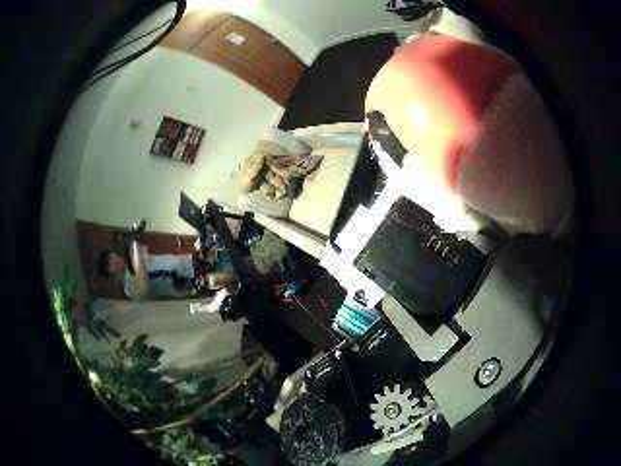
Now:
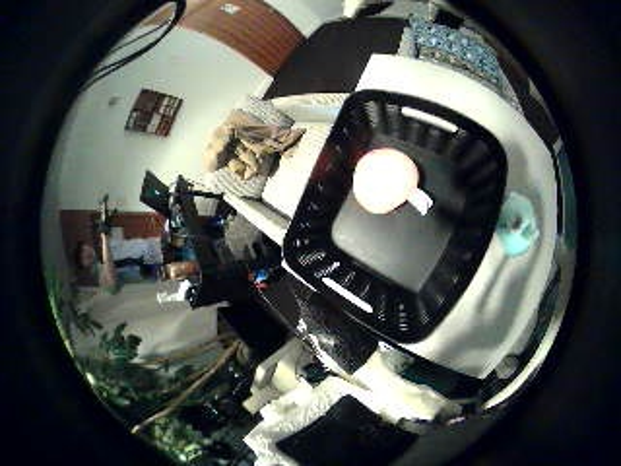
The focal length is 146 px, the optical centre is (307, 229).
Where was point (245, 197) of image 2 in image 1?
[274, 216]
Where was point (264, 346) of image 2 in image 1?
[292, 361]
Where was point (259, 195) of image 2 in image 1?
[286, 215]
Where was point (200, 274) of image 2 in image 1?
[239, 283]
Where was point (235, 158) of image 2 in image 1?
[266, 182]
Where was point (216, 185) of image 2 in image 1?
[249, 206]
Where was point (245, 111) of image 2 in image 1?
[270, 141]
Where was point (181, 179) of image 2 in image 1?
[211, 202]
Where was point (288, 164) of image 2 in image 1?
[311, 186]
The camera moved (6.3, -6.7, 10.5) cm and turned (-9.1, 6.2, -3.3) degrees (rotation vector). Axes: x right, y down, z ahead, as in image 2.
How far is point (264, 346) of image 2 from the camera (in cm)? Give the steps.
Same point in image 1: (292, 361)
Lens distortion: too large to triangulate
Depth ≈ 107.9 cm
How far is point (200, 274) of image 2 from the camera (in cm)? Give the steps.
Same point in image 1: (239, 283)
Lens distortion: too large to triangulate
Depth ≈ 58.7 cm
